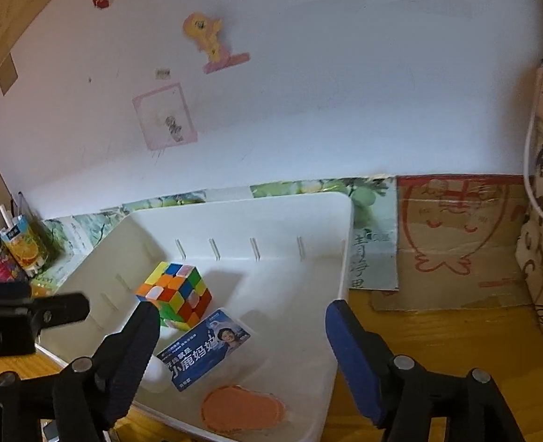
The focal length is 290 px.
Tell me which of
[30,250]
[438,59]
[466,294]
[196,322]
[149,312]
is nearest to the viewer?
[149,312]

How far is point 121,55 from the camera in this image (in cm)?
25.6

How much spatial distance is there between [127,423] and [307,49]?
15.02 inches

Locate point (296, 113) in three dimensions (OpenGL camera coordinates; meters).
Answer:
(0.025, 0.100, -0.258)

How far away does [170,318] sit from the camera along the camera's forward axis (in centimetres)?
28.2

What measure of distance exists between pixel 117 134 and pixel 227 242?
0.664 ft

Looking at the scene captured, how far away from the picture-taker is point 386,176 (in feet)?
0.865

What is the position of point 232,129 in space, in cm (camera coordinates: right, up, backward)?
(-3.9, 9.4, -28.4)

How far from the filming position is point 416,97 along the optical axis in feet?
0.714

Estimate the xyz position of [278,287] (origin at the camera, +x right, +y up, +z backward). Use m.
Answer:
(0.008, -0.075, -0.319)

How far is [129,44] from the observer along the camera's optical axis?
0.809 feet

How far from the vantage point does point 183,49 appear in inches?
9.55

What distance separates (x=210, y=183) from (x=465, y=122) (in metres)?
0.281

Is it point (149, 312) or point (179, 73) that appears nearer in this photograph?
point (149, 312)

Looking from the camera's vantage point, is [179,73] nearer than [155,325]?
No

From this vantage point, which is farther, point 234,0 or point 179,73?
point 179,73

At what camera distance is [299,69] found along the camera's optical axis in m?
0.233

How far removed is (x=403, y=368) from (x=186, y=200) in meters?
0.326

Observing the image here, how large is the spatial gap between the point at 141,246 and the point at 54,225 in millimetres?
286

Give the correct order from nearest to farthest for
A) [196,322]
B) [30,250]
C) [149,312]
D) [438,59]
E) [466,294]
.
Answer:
1. [149,312]
2. [438,59]
3. [466,294]
4. [196,322]
5. [30,250]

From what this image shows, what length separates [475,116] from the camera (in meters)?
0.207

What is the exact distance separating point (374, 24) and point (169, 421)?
12.66 inches

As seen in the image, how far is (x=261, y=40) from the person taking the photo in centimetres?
22.4
